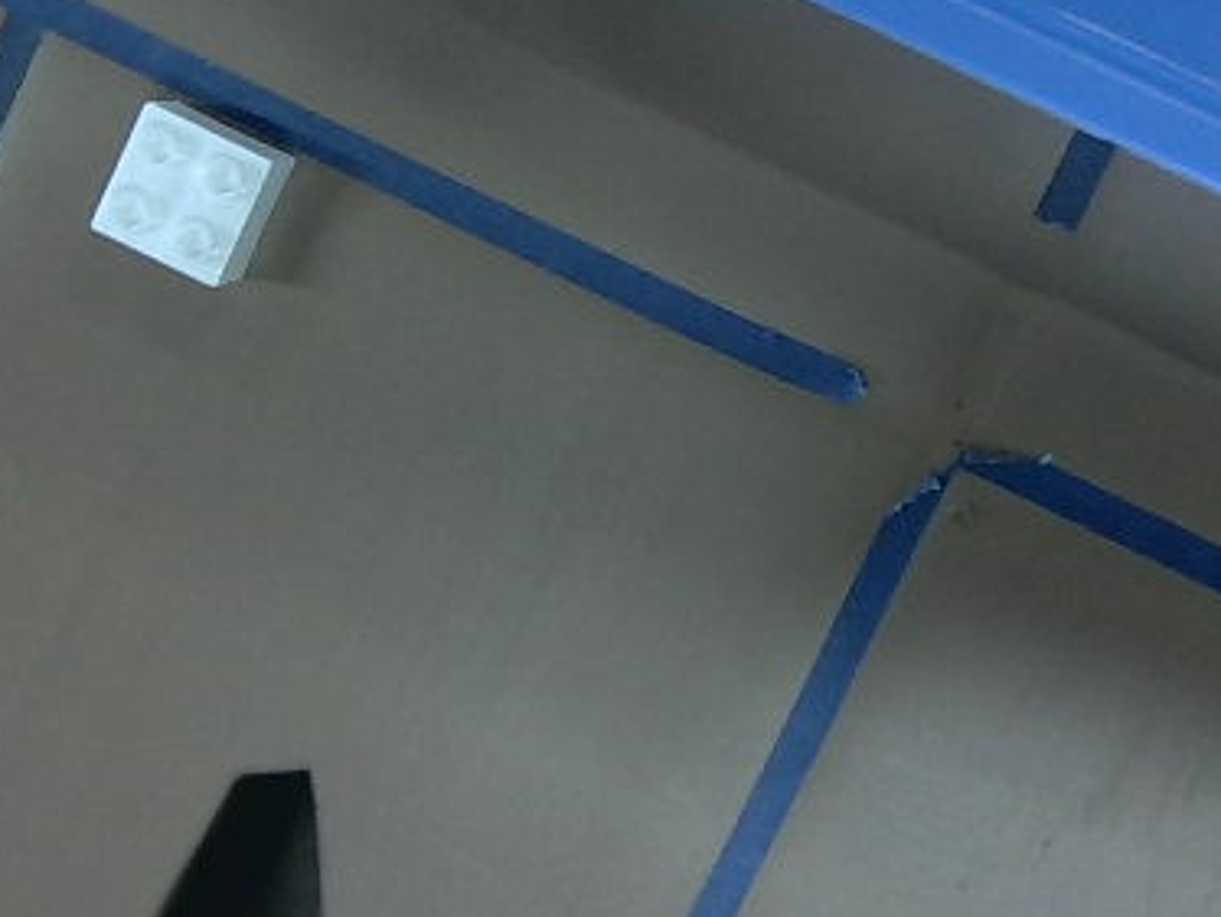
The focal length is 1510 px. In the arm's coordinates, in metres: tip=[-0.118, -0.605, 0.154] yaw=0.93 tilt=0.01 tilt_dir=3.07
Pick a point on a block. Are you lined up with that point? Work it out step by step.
Block: at (190, 194)
Going straight down, the gripper lands at: (732, 436)
Offset right in the picture ≈ -0.113 m
Offset up in the picture ≈ 0.055 m
Picture right, in the arm's axes = (cos(yaw), sin(yaw)) = (cos(0.93), sin(0.93)) = (0.598, 0.802)
Picture up, in the arm's axes = (-sin(yaw), cos(yaw)) = (-0.802, 0.598)
Move = offset right × picture right + offset up × picture up = -0.113 × (0.598, 0.802) + 0.055 × (-0.802, 0.598) = (-0.112, -0.058) m
Goal = tip + move = (-0.118, -0.605) + (-0.112, -0.058) = (-0.230, -0.663) m
Length of the move = √((-0.112)² + (-0.058)²) = 0.126 m
Lined up (within 0.02 m)? 0.126 ≥ 0.02, so no
